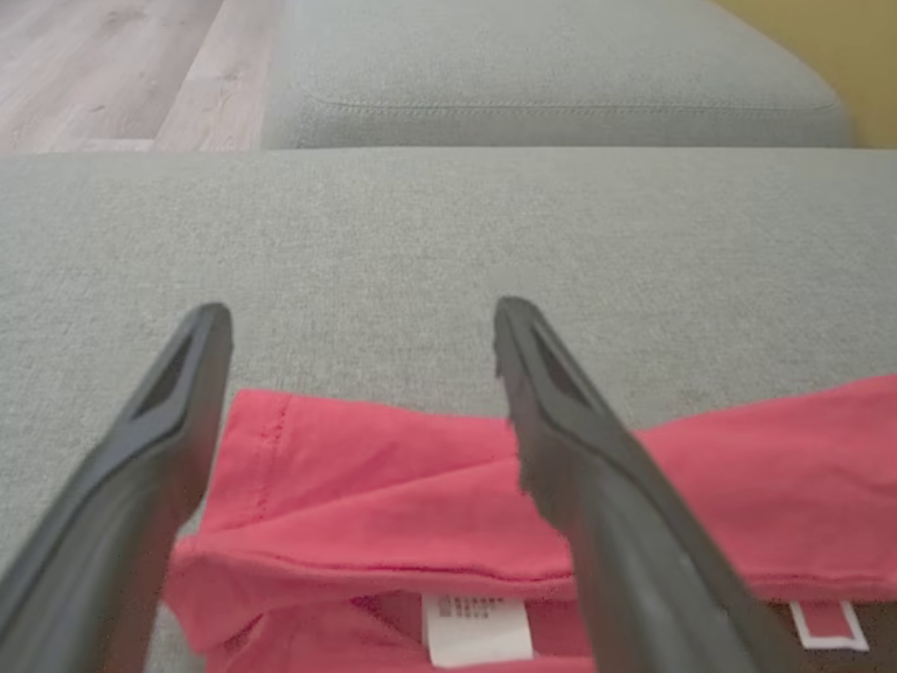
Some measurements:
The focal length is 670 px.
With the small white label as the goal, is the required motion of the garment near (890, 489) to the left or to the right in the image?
Left.
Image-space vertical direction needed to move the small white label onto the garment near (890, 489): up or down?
Up.
